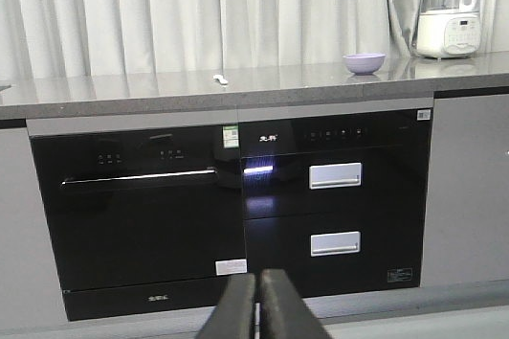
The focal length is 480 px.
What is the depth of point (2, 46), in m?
1.83
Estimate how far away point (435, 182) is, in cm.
151.0
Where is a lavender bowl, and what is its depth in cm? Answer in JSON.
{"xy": [363, 62], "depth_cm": 156.8}
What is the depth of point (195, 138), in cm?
136.1
